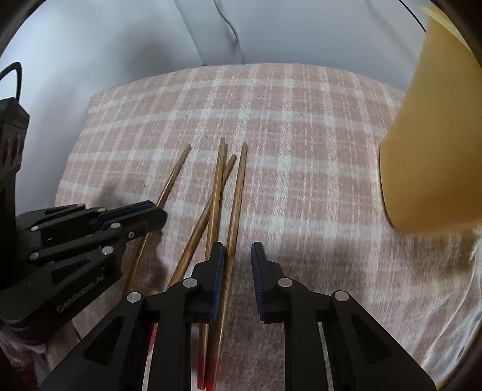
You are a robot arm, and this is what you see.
> Tell me if the cloth at pixel (x=300, y=136) is farther away than the surface at (x=171, y=329).
Yep
> From where this photo was taken, how far away is the surface at (x=150, y=193)?
5.9 in
> Relative to the camera, is the surface at (x=187, y=179) farther off than the surface at (x=251, y=254)?
Yep
> I need the actual distance from the surface at (x=244, y=205) to the cloth at pixel (x=300, y=136), not the on-screen one.
2.8 in
> How far is the surface at (x=310, y=116) from where the picture was taken?
5.4 in
> Distance of the surface at (x=244, y=205) from the lens?
5.1 in
> Would you say the surface at (x=273, y=158) lies more than 10 in from where the camera is?
Nope
